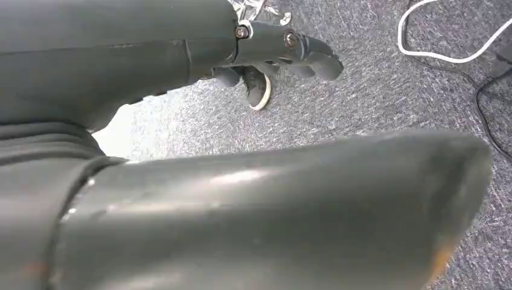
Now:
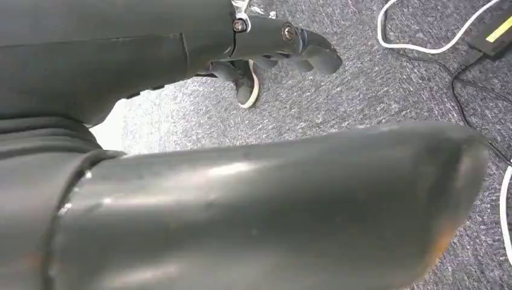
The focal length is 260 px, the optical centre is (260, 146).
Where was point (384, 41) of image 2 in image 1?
[404, 48]
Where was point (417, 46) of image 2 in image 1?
[440, 55]
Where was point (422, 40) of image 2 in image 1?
[445, 48]
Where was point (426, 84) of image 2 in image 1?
[448, 95]
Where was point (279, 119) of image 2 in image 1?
[290, 124]
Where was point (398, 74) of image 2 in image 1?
[418, 83]
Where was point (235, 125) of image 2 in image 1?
[245, 127]
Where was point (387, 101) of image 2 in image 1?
[405, 110]
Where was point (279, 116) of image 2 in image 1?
[290, 120]
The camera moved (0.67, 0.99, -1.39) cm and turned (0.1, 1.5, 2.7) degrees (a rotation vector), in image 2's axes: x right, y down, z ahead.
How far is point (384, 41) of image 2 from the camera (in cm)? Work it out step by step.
In image 1: (404, 48)
Lens distortion: small
Corrected for the turn = (404, 48) rotated by (-0.1, -1.5, -2.7) degrees = (390, 43)
Parallax in x = 390 − 384 = 6 px, too small to triangulate
Depth by eye ≈ 51.3 cm
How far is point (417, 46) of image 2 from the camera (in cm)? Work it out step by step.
In image 1: (440, 55)
Lens distortion: small
Corrected for the turn = (440, 55) rotated by (-0.1, -1.5, -2.7) degrees = (426, 49)
Parallax in x = 426 − 417 = 9 px, too small to triangulate
Depth by eye ≈ 46.8 cm
